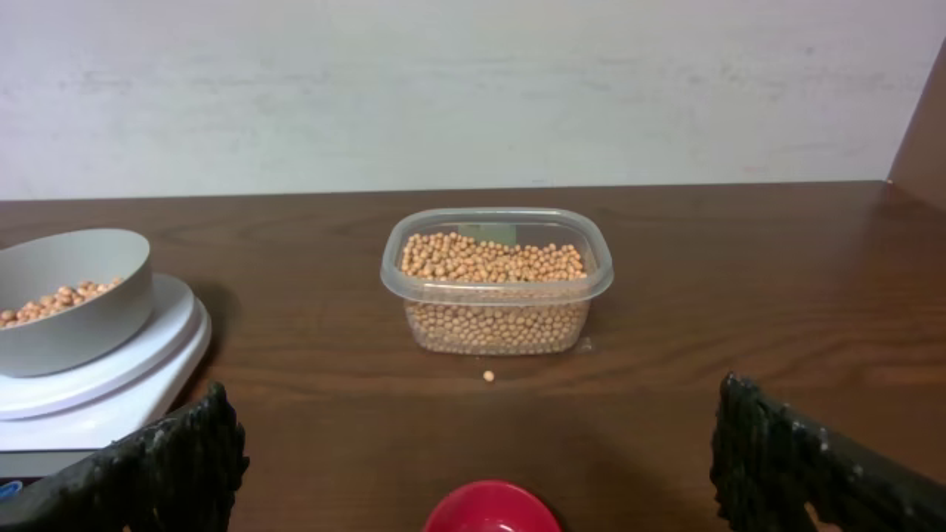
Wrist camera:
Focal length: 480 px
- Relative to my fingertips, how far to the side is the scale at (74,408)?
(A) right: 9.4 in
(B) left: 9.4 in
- B
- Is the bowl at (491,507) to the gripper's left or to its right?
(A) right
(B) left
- A
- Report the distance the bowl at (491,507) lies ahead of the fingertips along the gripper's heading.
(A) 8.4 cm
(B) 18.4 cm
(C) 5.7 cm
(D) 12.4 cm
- A
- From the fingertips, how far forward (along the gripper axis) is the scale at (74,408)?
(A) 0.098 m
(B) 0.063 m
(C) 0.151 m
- C
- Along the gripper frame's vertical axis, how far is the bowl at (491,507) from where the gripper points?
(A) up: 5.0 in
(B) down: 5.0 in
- B
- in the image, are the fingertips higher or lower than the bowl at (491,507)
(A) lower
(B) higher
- B
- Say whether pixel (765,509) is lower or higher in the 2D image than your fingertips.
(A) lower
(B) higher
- A
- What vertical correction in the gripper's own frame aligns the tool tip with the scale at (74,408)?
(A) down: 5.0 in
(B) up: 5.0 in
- A
